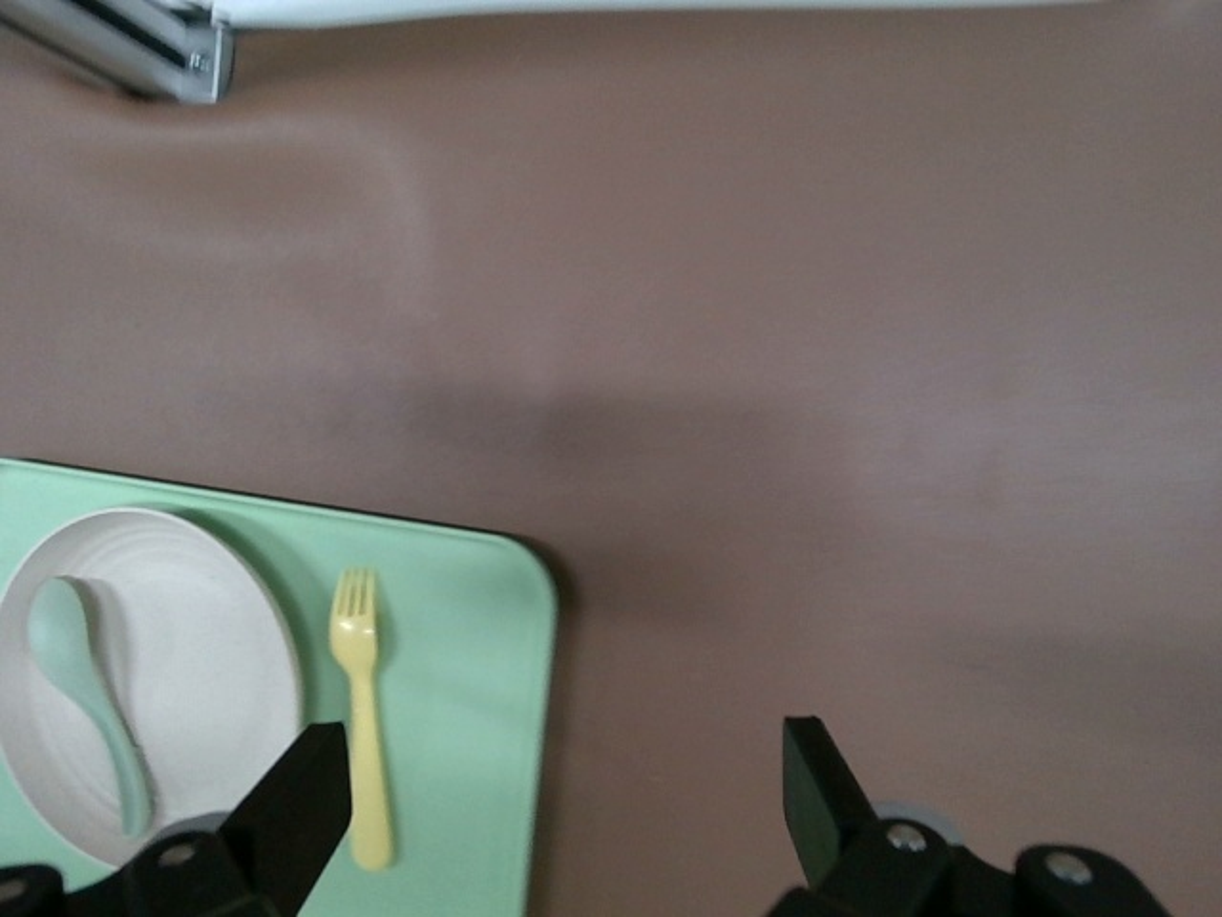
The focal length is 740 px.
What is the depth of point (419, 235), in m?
0.369
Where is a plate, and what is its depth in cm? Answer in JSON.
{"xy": [193, 648], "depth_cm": 40.3}
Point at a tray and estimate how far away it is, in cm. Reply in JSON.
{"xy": [468, 600], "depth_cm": 36.7}
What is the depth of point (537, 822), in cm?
36.6
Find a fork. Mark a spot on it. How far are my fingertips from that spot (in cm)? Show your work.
Where the fingertips would meet: at (567, 730), depth ≈ 16.4 cm
Fork: at (354, 610), depth ≈ 37.9 cm
Forward = object depth - fingertip depth = 37.9 - 16.4 = 21.5 cm
Right of the fingertips ≈ -12.4 cm
Down from the fingertips ≈ 1.7 cm
Distance = √(forward² + right² + down²) = √(21.5² + (-12.4)² + 1.7²) = 24.9 cm
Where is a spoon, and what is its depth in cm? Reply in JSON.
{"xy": [58, 629], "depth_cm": 39.4}
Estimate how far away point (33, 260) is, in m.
0.426
